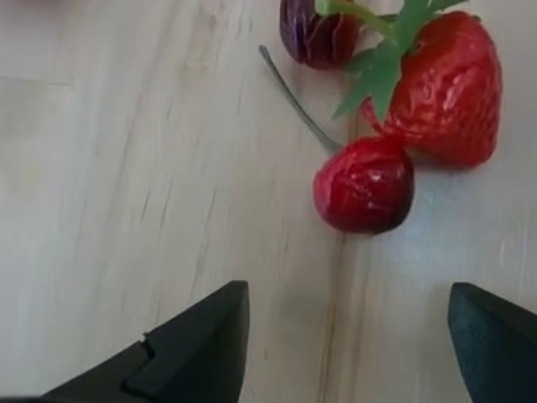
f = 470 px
<question>Which is closer to the gripper's jaws: the red cherry, or the strawberry? Format: JSON</question>
<answer>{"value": "red cherry"}</answer>
